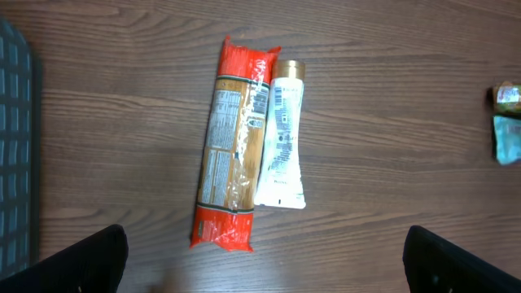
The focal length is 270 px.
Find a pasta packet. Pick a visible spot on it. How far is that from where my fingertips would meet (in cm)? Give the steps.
Where the fingertips would meet: at (258, 240), depth ≈ 9.5 cm
Pasta packet: at (223, 222), depth ≈ 35.9 cm
Forward = object depth − fingertip depth = 35.9 − 9.5 = 26.4 cm
Right of the fingertips ≈ -5.0 cm
Down from the fingertips ≈ 6.9 cm
Distance = √(forward² + right² + down²) = √(26.4² + (-5.0)² + 6.9²) = 27.7 cm
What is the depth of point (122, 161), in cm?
37.2
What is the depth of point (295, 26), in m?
0.415
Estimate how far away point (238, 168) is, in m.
0.363
